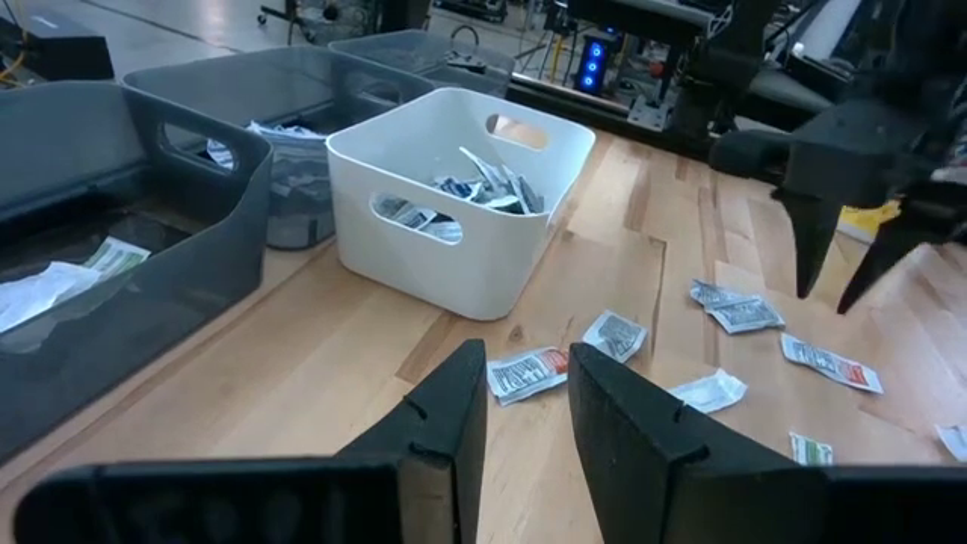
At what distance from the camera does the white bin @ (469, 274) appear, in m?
Approx. 0.293 m
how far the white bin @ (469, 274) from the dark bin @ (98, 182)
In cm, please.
Approx. 25.4 cm
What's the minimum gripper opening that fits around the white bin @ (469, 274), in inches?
Approx. 5.8 in
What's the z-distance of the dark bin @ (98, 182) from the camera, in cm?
Approx. 31.9 cm
